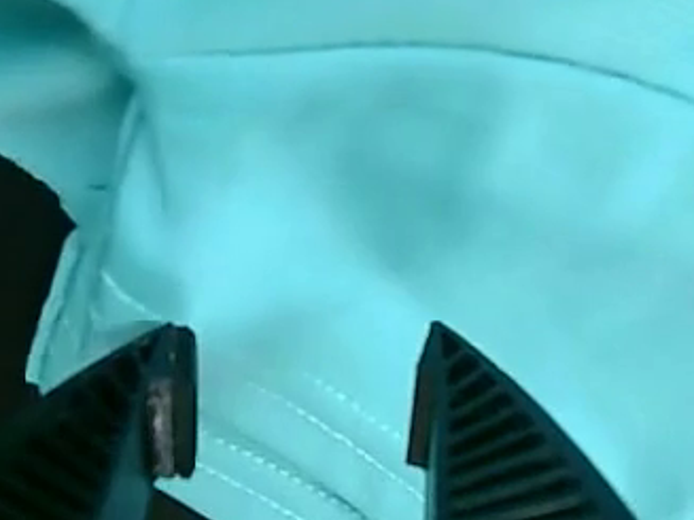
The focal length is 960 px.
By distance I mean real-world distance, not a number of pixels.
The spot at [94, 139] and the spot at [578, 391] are 9 cm apart.
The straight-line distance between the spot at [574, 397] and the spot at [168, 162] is 8 cm.
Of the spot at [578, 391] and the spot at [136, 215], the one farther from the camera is the spot at [578, 391].
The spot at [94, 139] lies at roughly 14 cm from the camera.
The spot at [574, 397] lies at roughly 16 cm from the camera.
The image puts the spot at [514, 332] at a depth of 16 cm.
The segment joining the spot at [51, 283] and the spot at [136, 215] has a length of 3 cm.
